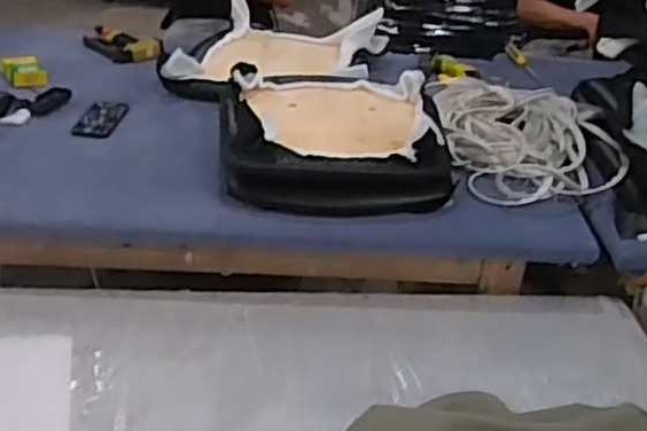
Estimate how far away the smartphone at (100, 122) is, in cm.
172.9
